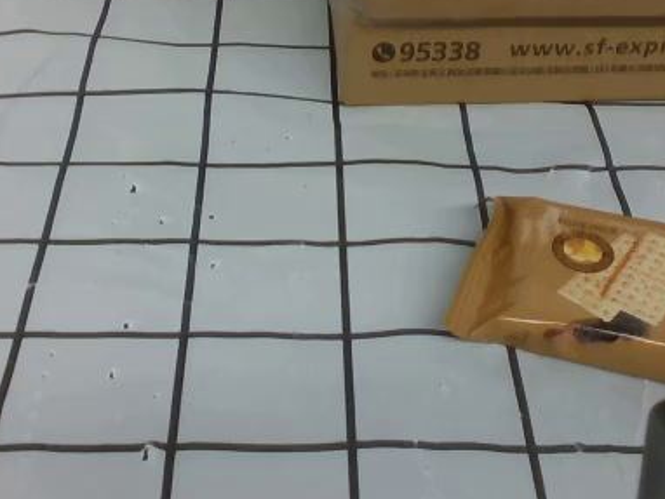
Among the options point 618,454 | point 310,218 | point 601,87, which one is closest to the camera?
point 618,454

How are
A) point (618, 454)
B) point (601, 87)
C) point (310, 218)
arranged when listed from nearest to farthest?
point (618, 454), point (310, 218), point (601, 87)

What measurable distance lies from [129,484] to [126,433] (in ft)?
0.053

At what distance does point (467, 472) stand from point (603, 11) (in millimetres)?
179

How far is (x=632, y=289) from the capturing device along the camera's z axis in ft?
1.021

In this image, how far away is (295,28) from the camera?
1.433 feet

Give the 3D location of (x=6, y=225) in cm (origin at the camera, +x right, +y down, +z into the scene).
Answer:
(-10.7, -0.8, 34.5)

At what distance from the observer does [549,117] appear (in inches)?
15.58

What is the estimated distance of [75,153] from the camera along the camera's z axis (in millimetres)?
373

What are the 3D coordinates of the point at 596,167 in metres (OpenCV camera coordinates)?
(0.094, -0.029, 0.376)

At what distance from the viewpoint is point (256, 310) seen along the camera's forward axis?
12.62 inches

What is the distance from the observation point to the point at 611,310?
0.305 metres

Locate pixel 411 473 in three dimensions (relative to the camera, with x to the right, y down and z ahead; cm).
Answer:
(2.1, 5.9, 28.1)

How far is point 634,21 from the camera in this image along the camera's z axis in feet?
1.233

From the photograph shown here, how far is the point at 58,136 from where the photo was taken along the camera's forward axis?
38.1 cm

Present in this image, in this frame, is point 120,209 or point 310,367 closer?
point 310,367

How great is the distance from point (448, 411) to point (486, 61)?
146 millimetres

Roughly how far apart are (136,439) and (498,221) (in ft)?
0.428

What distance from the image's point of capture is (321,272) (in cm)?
33.3

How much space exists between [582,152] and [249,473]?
0.179m

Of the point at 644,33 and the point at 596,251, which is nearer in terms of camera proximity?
the point at 596,251

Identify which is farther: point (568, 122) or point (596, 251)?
point (568, 122)

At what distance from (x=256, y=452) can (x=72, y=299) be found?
8.1 centimetres
